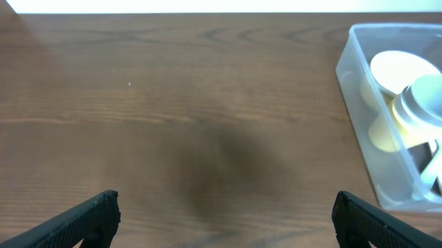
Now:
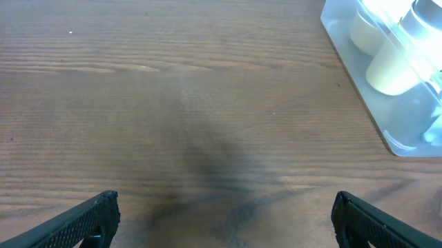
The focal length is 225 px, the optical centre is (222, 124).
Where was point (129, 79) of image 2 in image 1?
[175, 129]
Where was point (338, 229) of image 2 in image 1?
on the gripper
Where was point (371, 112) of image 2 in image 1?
[368, 166]
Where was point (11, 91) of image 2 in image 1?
[93, 137]
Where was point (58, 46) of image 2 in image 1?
[121, 97]
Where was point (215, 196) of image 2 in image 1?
[238, 231]
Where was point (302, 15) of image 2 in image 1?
[319, 66]
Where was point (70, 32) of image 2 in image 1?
[129, 84]
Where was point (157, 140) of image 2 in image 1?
[197, 183]
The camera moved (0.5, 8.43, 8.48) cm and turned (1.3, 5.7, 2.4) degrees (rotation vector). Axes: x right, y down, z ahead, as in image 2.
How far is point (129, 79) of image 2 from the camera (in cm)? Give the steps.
Match in image 1: (175, 129)
Lens distortion: small
Without the rotation = (175, 129) rotated by (-1.3, -5.7, -2.4) degrees = (151, 137)
Shift in y = 137 − 79 = 58 px
Pixels from centre = 137 − 124 = 13 px
Depth = (focal length × move down − pixels from centre × move ahead) / shift = (225 × 8.43 − 13 × 8.48) / 58 = (1896.75 − 110.24) / 58 = 1786.51 / 58 = 30.8 cm
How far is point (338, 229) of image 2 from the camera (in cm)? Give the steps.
Match in image 1: it moves with the camera, so can't triangulate
Estimated depth ≈ 9.1 cm
